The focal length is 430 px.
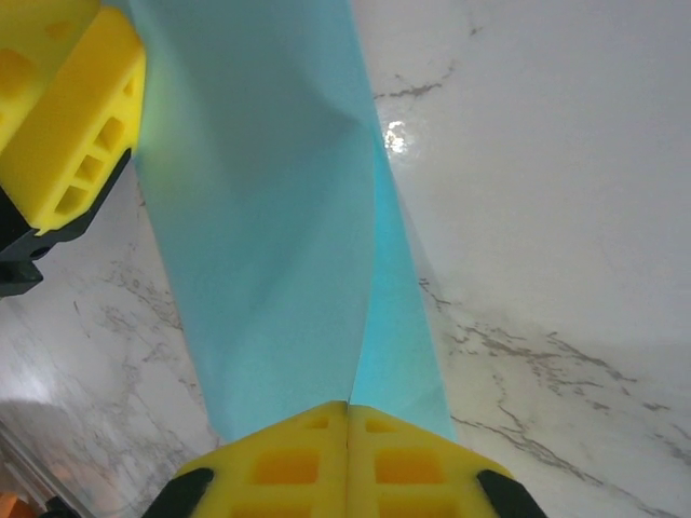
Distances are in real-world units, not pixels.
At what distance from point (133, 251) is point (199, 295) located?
0.042m

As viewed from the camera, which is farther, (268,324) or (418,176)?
(268,324)

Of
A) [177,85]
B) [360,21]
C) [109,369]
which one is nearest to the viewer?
[360,21]

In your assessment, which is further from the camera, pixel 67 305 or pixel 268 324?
pixel 67 305

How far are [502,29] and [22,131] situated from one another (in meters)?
0.113

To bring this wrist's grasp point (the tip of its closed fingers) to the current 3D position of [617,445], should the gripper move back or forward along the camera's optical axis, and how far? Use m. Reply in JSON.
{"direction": "back", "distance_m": 0.017}

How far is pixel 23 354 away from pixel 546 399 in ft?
1.268

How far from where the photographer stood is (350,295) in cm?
10.3

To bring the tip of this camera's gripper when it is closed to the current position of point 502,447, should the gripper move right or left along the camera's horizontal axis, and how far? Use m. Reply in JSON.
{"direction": "right", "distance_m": 0.033}

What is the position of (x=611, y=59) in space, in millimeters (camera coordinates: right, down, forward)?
(38, -29, 60)

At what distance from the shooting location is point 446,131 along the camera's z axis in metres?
0.078

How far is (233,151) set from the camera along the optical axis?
0.113m

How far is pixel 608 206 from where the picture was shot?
6.6 cm

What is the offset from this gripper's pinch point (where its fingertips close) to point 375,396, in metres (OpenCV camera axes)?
(0.007, -0.002, 0.015)

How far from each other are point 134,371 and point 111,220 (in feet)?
0.255

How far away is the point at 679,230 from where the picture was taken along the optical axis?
0.061 meters

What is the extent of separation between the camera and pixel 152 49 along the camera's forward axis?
0.387ft

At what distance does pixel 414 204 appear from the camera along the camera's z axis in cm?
8.6

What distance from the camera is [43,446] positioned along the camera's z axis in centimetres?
39.2

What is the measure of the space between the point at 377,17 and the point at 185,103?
0.065 m

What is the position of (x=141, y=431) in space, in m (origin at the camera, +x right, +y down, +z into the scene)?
(-0.107, 0.089, 0.222)

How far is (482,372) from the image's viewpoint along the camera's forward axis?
0.089 meters

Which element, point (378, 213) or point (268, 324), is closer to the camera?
point (378, 213)

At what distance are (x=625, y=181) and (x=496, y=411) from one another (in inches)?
2.05

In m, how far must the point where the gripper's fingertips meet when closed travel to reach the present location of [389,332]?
0.023

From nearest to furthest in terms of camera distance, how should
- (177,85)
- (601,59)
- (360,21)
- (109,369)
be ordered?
(601,59), (360,21), (177,85), (109,369)

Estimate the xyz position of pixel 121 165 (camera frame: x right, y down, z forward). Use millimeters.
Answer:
(-73, -32, 137)
